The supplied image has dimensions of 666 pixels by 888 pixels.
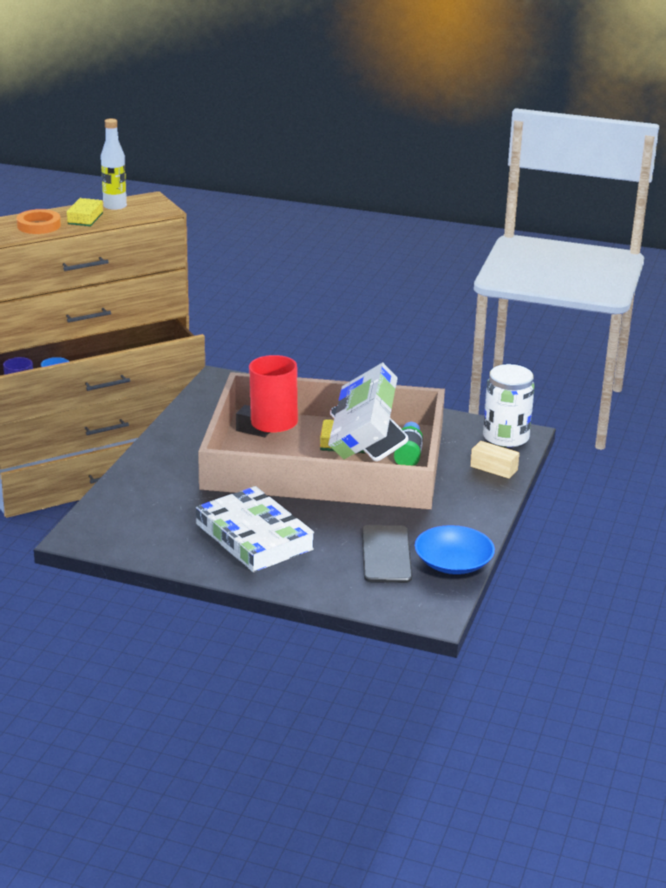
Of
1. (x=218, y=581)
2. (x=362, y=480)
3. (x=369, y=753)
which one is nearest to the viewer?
(x=218, y=581)

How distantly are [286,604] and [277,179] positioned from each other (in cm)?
400.7

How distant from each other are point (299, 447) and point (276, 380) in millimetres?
149

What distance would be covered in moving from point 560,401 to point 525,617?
45.12 inches

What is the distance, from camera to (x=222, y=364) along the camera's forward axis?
4.937 meters

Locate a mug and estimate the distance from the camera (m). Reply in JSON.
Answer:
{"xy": [273, 393], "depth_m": 2.735}

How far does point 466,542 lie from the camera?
2.531m

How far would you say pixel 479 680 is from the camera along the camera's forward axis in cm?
357.4

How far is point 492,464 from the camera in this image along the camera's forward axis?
2.740m

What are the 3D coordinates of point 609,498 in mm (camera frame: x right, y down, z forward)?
(761, 149, 4285)

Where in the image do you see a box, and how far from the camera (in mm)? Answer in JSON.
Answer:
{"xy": [363, 411], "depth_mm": 2664}

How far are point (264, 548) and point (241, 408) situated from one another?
457 millimetres

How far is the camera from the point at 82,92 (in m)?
6.239

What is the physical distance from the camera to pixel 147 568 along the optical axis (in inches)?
97.02

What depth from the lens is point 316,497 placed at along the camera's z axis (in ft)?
8.711

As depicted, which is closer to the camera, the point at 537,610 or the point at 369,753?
the point at 369,753

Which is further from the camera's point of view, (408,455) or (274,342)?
(274,342)

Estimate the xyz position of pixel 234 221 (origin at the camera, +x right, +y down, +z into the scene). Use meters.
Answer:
(-0.380, -0.858, 6.000)

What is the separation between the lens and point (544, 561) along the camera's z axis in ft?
13.142
